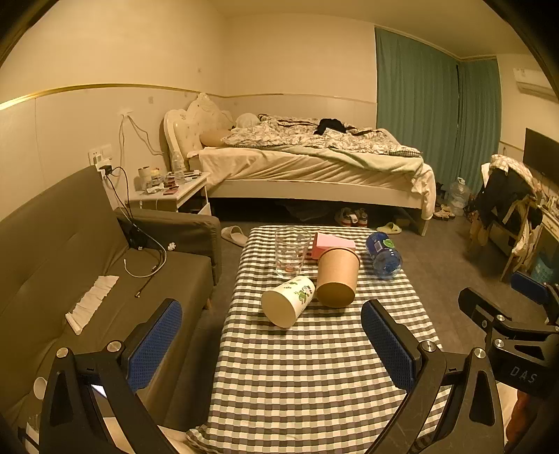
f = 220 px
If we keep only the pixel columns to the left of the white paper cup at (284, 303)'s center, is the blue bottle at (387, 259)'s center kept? no
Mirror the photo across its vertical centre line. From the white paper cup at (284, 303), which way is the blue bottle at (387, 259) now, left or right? left
